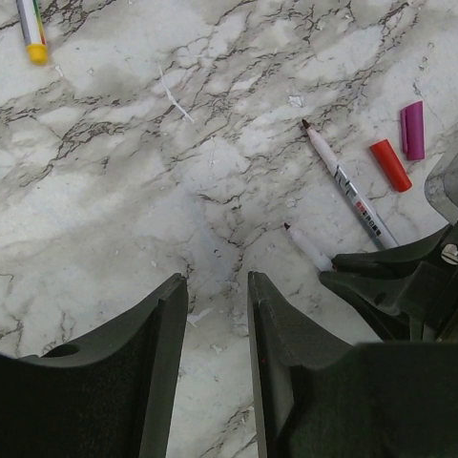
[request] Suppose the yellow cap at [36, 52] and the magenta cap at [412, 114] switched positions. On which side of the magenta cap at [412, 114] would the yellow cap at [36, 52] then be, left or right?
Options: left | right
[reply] right
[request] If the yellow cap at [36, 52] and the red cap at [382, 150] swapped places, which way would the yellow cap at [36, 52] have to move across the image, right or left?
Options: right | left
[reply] right
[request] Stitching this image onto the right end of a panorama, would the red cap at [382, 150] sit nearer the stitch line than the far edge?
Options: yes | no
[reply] no
